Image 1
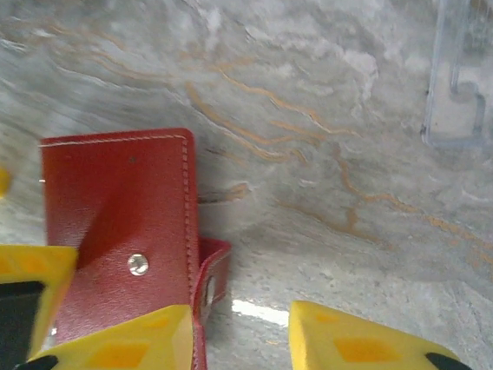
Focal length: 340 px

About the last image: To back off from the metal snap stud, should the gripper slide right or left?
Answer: Right
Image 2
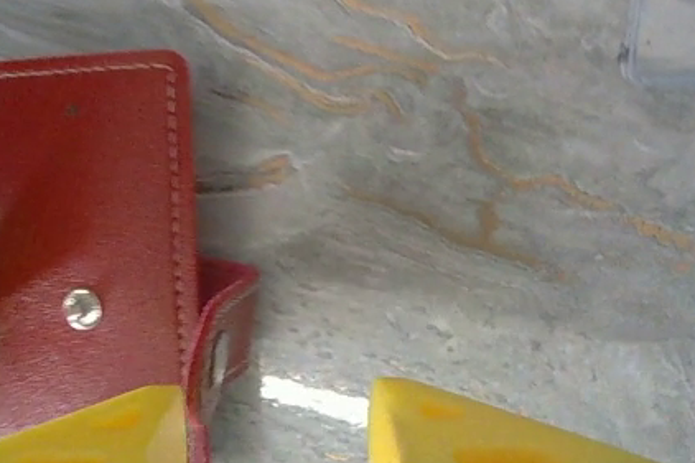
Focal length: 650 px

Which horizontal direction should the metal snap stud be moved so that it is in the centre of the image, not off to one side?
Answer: Right
